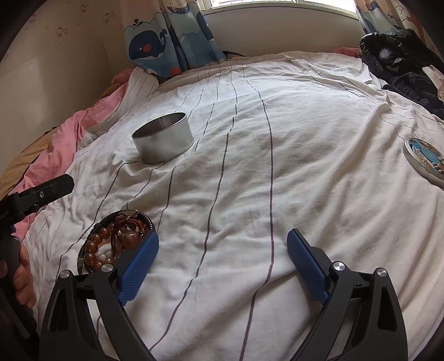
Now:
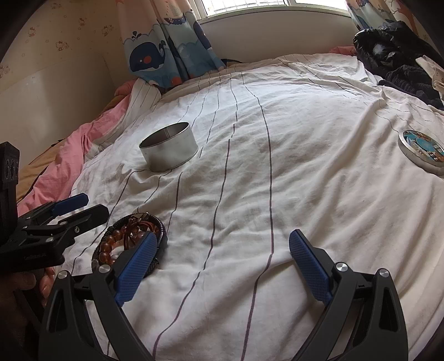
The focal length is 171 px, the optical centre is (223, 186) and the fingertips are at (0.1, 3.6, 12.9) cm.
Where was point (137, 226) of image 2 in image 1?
[125, 225]
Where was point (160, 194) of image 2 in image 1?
[151, 189]
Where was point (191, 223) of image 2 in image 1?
[184, 224]
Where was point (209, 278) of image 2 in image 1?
[202, 288]
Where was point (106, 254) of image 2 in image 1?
[92, 254]
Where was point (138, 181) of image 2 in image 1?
[129, 173]
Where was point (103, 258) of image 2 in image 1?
[88, 260]
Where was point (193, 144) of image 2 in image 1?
[189, 136]
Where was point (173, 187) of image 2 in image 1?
[165, 182]
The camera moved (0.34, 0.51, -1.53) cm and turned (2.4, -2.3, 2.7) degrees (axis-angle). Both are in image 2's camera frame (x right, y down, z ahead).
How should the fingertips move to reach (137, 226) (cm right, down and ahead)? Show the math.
In image 1: (125, 225)
Lens distortion: significant, but it mostly cancels in the depth
Without the rotation = (125, 225) rotated by (-2.4, 2.3, -2.7) degrees = (135, 236)
Disparity in y = 236 - 226 = 10 px
Pixels from centre = 236 - 186 = 50 px
Depth = (focal length * move down - pixels from centre * move ahead) / disparity = (171 * 0.51 - 50 * (-1.53)) / 10 = (87.21 - (-76.5)) / 10 = 163.71 / 10 = 16.4 cm
Right of the camera ~ -9.2 cm
Down from the camera ~ 4.3 cm
From the fingertips = (right, down, depth) - fingertips = (-9.2, 4.3, 16.4) - (0.1, 3.6, 12.9) = (-9.3, 0.7, 3.5) cm
Between the fingers? no
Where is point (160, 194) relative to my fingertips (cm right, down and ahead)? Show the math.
In image 1: (151, 189)
Lens distortion: small
Without the rotation = (151, 189) rotated by (-2.4, 2.3, -2.7) degrees = (159, 199)
Disparity in y = 199 - 194 = 5 px, too small to triangulate
Estimated depth ~ 19.6 cm
Right of the camera ~ -7.5 cm
Down from the camera ~ 1.0 cm
From the fingertips = (right, down, depth) - fingertips = (-7.5, 1.0, 19.6) - (0.1, 3.6, 12.9) = (-7.6, -2.6, 6.7) cm
Between the fingers? no
